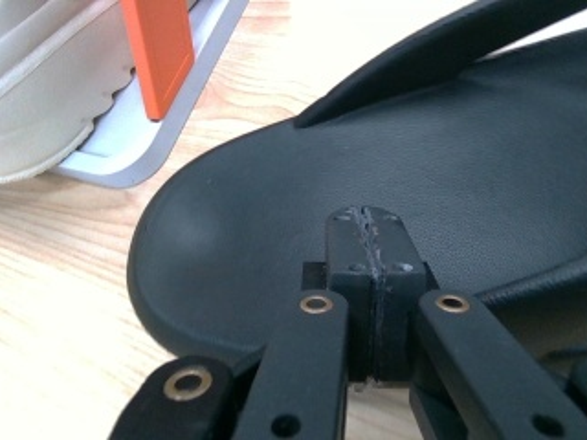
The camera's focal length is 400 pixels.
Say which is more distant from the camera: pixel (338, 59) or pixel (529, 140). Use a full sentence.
Of the pair pixel (338, 59) and pixel (529, 140), the one farther out is pixel (338, 59).
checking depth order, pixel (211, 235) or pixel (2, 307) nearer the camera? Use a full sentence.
Between pixel (211, 235) and pixel (2, 307), the one closer to the camera is pixel (211, 235).
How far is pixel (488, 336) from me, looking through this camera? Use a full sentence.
The depth of pixel (488, 336) is 6.0 centimeters.
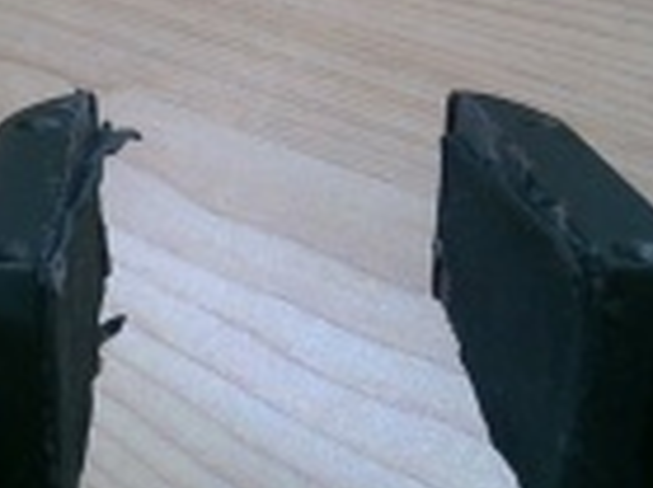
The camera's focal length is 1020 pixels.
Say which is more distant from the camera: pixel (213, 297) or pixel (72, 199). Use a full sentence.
Of the pair pixel (213, 297) and pixel (72, 199), the one farther out is pixel (213, 297).
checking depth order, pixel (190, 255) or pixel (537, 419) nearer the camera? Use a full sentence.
Between pixel (190, 255) and pixel (537, 419), the one closer to the camera is pixel (537, 419).
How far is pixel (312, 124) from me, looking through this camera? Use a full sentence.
The depth of pixel (312, 124) is 21.4 centimeters.
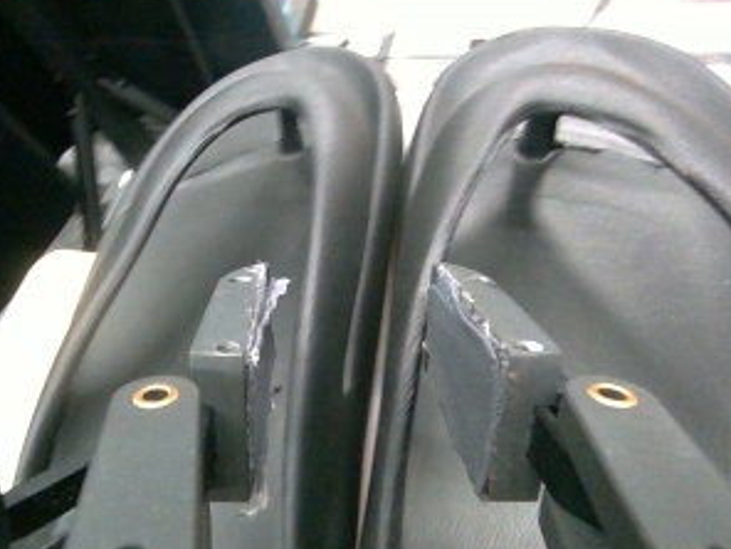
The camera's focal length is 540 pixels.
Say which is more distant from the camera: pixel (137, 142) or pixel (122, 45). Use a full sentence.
Of the pair pixel (137, 142) and pixel (122, 45), the one farther out is pixel (137, 142).
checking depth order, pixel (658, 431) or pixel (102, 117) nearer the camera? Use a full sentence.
Between pixel (658, 431) and pixel (102, 117), the one closer to the camera is pixel (658, 431).
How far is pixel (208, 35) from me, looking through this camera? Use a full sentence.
The depth of pixel (208, 35) is 102.9 centimeters.
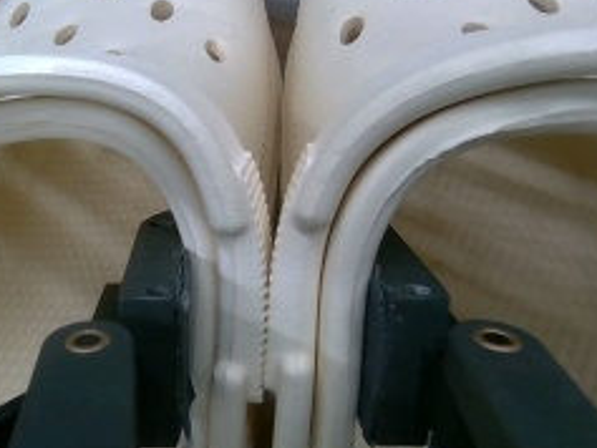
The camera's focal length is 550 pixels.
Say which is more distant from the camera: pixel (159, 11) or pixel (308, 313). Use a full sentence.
Of the pair pixel (159, 11) and pixel (308, 313), the one farther out is pixel (159, 11).
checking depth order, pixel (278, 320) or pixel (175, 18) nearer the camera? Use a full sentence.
Between pixel (278, 320) and pixel (175, 18), the one closer to the camera is pixel (278, 320).
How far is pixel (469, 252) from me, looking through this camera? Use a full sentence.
The depth of pixel (469, 252) is 17.4 centimeters.
